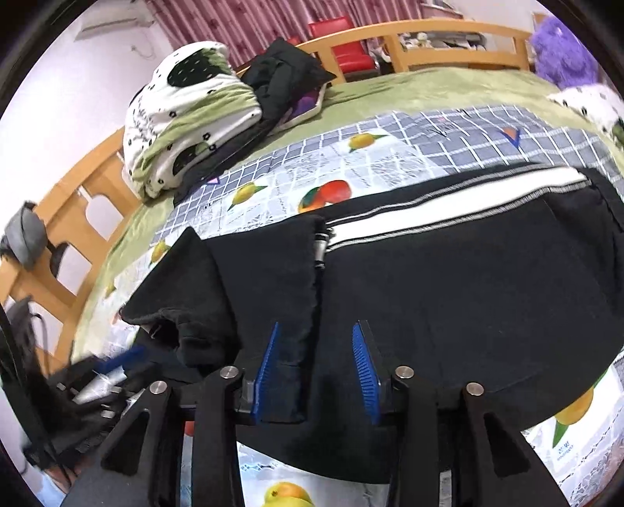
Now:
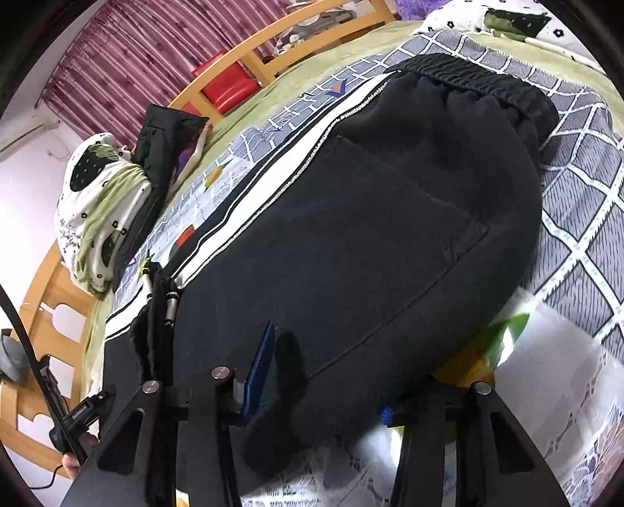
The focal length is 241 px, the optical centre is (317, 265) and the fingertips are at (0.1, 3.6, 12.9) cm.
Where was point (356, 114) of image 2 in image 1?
[559, 194]
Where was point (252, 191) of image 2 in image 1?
[457, 195]
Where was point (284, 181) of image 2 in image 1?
[491, 206]
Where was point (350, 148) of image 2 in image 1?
[551, 216]
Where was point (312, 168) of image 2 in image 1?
[518, 211]
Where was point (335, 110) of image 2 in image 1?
[540, 175]
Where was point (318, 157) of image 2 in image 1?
[525, 205]
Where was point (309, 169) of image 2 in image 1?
[516, 211]
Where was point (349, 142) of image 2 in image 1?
[551, 211]
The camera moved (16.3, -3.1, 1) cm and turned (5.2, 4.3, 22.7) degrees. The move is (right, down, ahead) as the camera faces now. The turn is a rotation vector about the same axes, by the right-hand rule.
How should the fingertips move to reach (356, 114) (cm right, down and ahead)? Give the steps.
Match in image 1: (559, 194)
Lens distortion: too large to triangulate
Depth by eye ≈ 15.8 cm
Right of the camera ≈ 3.1 cm
Down from the camera ≈ -11.7 cm
Offset = (right, down, depth) - fingertips = (3.1, -11.7, 15.8) - (0.1, 3.6, 12.9) = (3.0, -15.3, 2.9) cm
Between the fingers? no
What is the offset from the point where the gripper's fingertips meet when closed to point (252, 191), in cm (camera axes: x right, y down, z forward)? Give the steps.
Match in image 1: (457, 195)
Lens distortion: too large to triangulate
Depth by eye ≈ 22.7 cm
Right of the camera ≈ -6.5 cm
Down from the camera ≈ -7.5 cm
Offset = (right, down, depth) - fingertips = (-6.5, -7.5, 22.7) - (0.1, 3.6, 12.9) = (-6.6, -11.1, 9.8) cm
Between the fingers? no
